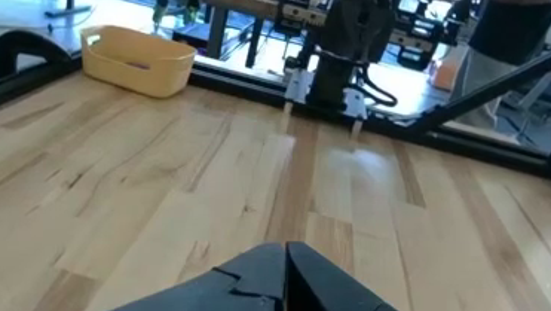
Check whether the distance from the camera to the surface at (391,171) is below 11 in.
no
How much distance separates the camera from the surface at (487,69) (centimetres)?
Roughly 230.0 cm from the viewpoint.
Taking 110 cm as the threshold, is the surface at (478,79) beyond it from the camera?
yes
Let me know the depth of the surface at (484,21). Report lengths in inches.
90.2 in.
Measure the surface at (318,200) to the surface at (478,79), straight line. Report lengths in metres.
Roughly 2.066 m in a straight line.
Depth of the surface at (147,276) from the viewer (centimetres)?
Roughly 33.0 cm from the viewpoint.
